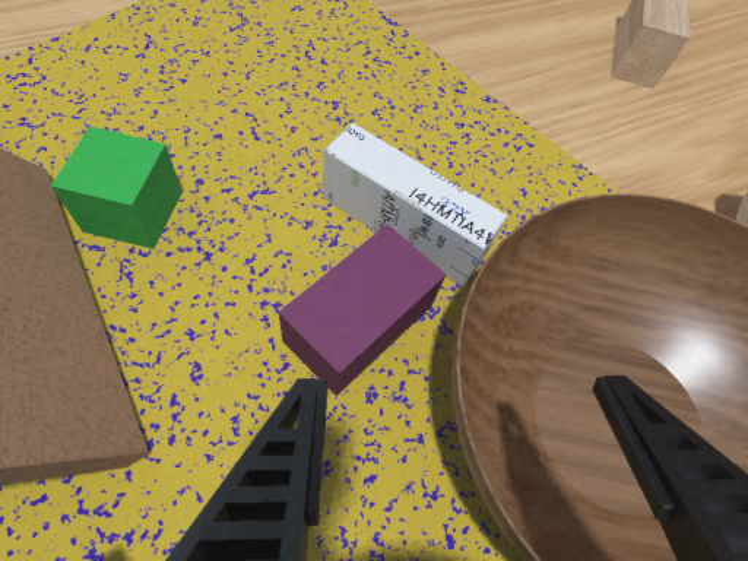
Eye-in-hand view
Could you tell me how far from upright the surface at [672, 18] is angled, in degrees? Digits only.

90

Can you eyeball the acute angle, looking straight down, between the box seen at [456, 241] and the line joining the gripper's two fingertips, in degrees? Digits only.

36

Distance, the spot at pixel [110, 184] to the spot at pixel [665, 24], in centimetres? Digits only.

30.2

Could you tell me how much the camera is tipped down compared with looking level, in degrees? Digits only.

61

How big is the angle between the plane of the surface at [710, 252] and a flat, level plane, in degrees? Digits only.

68

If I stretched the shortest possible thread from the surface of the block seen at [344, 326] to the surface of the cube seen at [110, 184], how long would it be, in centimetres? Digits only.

7.4

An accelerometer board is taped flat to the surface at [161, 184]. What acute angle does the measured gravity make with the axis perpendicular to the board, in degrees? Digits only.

90

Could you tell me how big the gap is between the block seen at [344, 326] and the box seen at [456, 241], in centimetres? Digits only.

1.2

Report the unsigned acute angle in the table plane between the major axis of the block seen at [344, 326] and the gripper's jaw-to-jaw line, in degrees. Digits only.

45

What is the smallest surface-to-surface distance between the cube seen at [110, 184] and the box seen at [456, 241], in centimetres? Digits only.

6.7

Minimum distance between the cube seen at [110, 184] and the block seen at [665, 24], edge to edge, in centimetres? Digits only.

26.2

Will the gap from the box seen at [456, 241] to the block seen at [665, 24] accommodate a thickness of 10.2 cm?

yep

